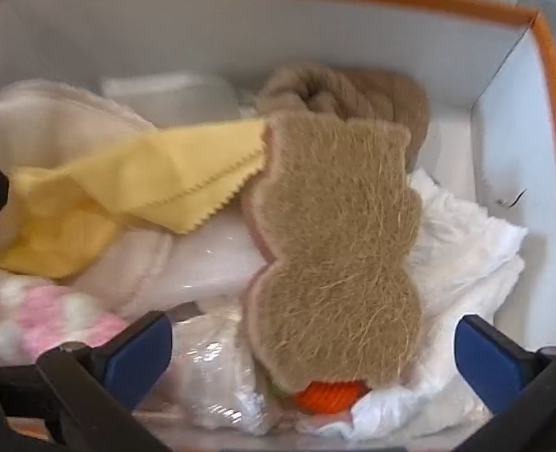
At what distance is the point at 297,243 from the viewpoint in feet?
0.655

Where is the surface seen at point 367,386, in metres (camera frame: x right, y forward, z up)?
(0.037, 0.207, -0.068)

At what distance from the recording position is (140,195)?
0.788 ft

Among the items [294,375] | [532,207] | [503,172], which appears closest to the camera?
[294,375]

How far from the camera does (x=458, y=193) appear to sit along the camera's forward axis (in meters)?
0.295

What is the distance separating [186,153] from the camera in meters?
0.240

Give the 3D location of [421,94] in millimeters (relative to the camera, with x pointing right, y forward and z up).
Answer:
(88, 299, 81)

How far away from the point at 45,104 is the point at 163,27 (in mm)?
77

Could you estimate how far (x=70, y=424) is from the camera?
7.5cm

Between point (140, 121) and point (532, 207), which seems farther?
point (140, 121)

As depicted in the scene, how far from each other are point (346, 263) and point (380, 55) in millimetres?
136

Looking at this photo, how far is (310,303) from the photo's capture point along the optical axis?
0.651 ft

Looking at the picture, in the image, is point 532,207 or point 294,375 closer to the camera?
point 294,375

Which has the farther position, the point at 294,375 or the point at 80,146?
the point at 80,146

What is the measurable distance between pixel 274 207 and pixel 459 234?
0.093m

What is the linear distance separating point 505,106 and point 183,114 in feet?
0.624

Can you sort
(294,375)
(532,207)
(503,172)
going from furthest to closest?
1. (503,172)
2. (532,207)
3. (294,375)

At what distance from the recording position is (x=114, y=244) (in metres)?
0.249

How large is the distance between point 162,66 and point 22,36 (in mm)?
90

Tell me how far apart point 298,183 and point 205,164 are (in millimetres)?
57

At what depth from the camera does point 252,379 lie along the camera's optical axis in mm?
200

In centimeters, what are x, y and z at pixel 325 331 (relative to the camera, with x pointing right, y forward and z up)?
(1.9, 20.0, -4.2)

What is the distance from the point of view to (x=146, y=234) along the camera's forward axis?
253 mm
